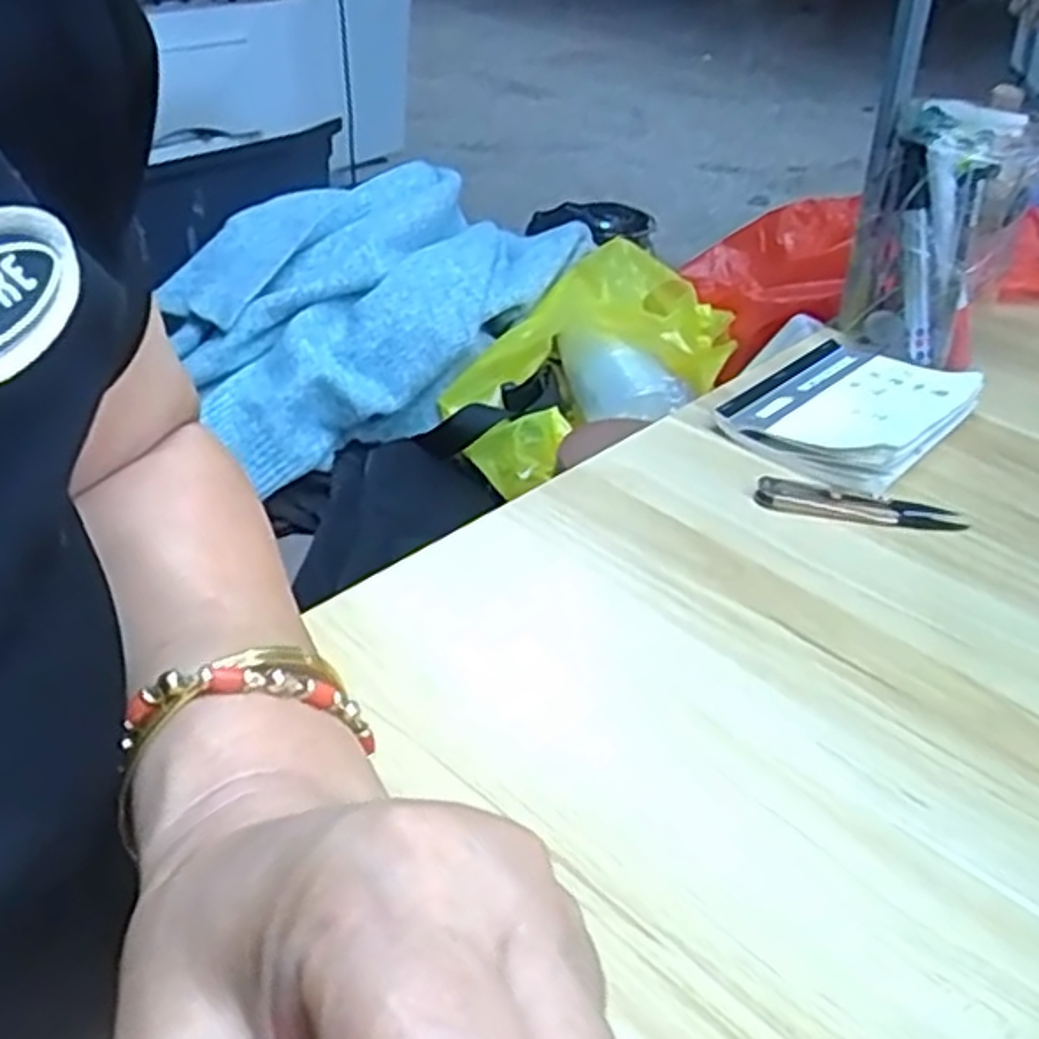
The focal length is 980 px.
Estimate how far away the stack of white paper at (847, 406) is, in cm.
56.8
